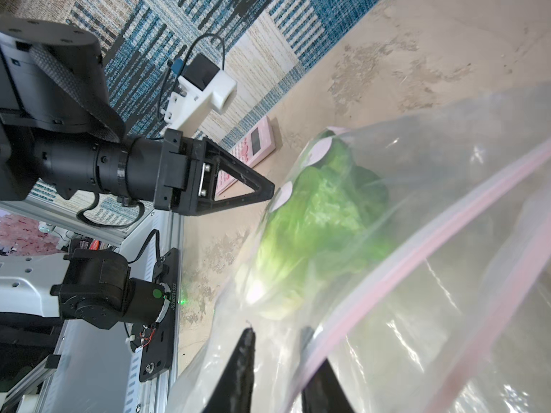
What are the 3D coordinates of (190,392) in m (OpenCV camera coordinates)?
(-0.107, 0.217, 0.304)

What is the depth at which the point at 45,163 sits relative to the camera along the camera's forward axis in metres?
0.200

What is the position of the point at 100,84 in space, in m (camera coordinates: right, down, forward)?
(-0.130, -0.085, 0.182)

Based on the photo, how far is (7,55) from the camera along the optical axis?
0.494ft

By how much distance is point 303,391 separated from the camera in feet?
0.250

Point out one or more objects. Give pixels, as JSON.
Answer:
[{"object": "pink strip", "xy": [443, 230]}]

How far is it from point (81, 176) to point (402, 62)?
36.9cm

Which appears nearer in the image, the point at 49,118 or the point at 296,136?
the point at 49,118

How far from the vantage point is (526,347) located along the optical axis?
144 millimetres

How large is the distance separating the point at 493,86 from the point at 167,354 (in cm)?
49.0

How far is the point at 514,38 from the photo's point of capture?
0.227m

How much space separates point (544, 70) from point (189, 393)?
1.564 feet

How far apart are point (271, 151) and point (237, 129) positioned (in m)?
0.216

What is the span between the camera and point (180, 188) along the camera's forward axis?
203 mm

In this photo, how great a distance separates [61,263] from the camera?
0.325 metres

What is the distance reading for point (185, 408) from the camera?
0.978ft

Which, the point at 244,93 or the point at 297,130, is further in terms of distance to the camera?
the point at 244,93

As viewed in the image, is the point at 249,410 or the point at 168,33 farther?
the point at 168,33
